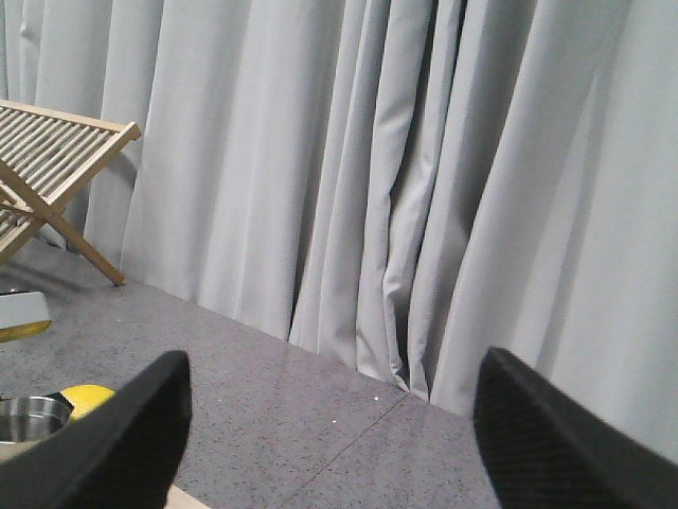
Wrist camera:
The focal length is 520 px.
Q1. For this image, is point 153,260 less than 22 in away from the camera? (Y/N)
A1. N

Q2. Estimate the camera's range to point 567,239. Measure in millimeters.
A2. approx. 608 mm

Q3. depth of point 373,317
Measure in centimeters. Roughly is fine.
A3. approx. 70 cm

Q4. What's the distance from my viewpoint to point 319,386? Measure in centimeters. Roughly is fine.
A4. approx. 67 cm

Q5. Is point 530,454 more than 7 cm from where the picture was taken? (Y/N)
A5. Y

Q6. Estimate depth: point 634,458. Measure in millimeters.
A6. approx. 73 mm

